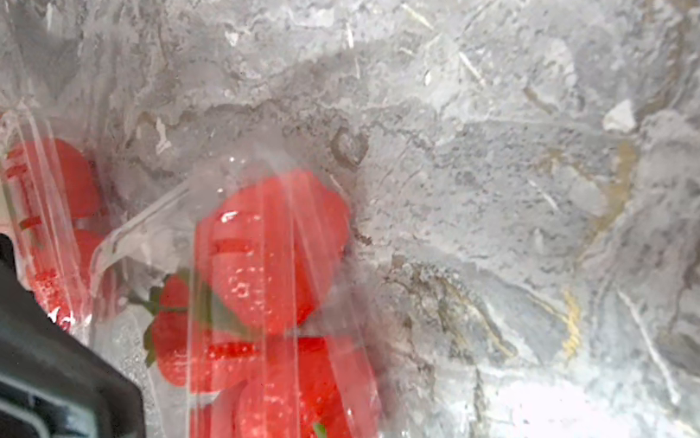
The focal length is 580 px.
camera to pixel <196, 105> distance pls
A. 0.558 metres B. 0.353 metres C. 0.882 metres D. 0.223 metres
D. 0.223 metres
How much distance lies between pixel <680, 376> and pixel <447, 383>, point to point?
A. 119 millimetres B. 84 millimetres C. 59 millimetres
C. 59 millimetres
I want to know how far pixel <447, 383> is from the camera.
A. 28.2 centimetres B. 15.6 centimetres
B. 15.6 centimetres
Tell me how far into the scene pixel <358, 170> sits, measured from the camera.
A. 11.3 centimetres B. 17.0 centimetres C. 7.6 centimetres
B. 17.0 centimetres
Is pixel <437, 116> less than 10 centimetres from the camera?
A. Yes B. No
B. No
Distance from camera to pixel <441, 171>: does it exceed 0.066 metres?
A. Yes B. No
A. Yes
